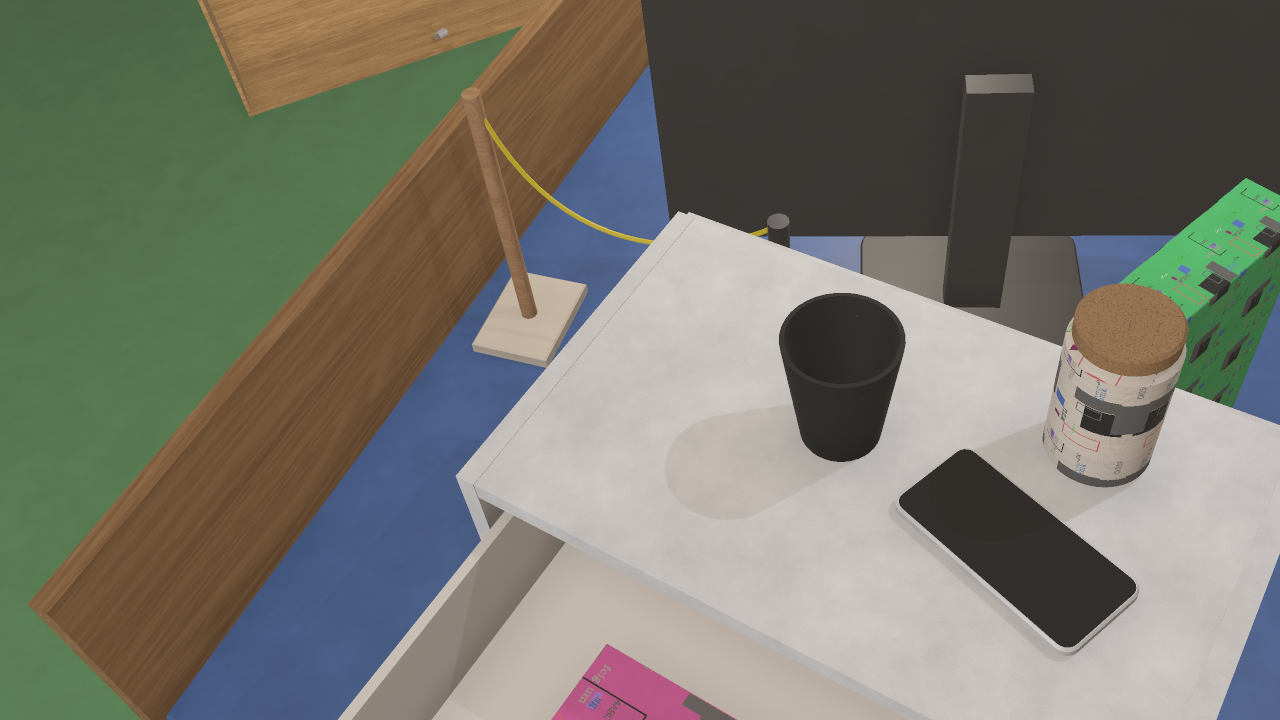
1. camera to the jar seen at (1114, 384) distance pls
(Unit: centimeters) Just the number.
71.6
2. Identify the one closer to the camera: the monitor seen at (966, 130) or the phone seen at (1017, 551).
phone
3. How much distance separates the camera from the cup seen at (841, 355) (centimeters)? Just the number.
83.5
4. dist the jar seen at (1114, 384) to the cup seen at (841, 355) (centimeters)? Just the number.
18.2
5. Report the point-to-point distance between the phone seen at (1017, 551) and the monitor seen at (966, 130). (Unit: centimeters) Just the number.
45.6
